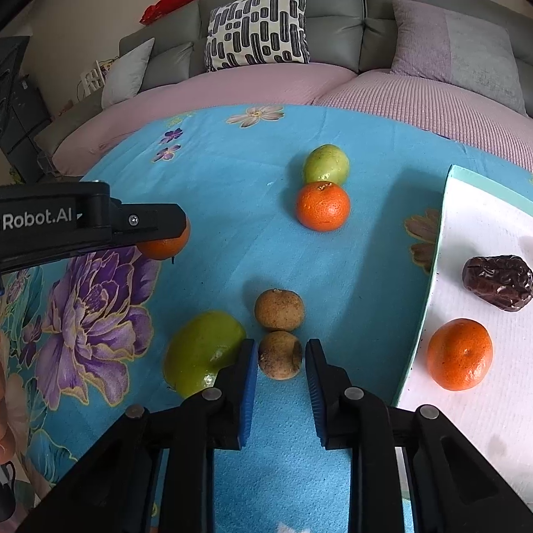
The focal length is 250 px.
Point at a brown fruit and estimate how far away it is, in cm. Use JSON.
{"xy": [280, 351], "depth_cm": 12.0}
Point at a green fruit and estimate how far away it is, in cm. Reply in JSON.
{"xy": [205, 345], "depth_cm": 11.0}
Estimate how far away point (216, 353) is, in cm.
10.9
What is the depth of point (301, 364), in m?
0.127
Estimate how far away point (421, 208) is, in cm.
17.5
